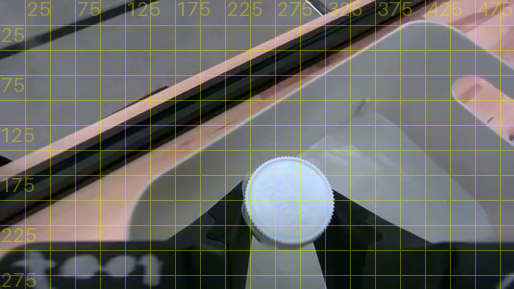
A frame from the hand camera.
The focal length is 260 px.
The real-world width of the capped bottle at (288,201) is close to 1.1 inches.
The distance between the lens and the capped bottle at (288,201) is 3.0 inches.
